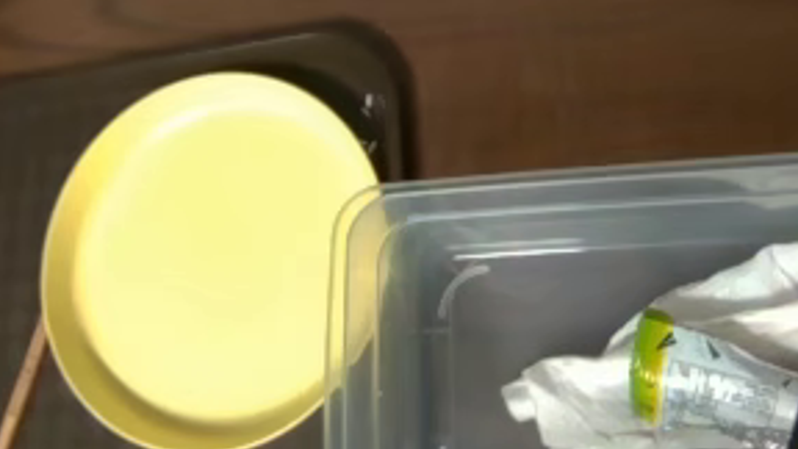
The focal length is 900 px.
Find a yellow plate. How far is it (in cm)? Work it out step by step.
Location: (214, 184)
Opposite edges: (152, 446), (244, 75)
Apparent size = sqrt((244 - 152)^2 + (446 - 75)^2) = 382 px
Real size ≈ 18.6 cm
Depth = focal length * real size / apparent size = 900 * 18.6 / 382 = 43.8 cm
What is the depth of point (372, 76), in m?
0.459
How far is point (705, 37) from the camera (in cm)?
40.9
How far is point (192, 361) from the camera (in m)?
0.440
